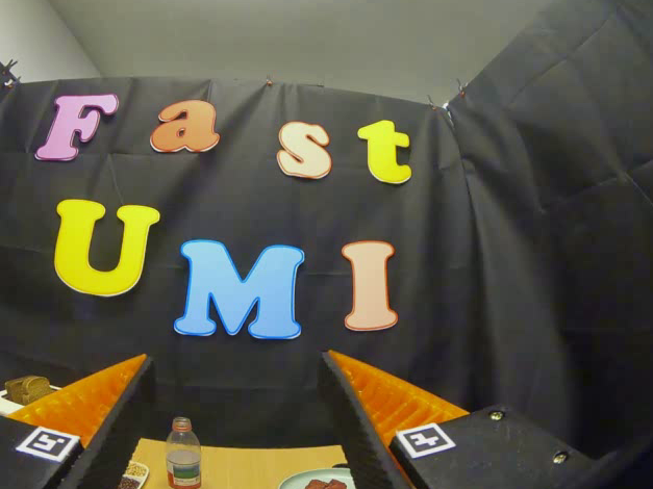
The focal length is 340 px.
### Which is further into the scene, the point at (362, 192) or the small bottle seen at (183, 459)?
the point at (362, 192)

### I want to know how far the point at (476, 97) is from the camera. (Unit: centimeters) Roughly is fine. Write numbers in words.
one hundred three centimetres

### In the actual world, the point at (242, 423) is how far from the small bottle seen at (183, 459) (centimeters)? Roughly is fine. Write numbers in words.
forty-three centimetres

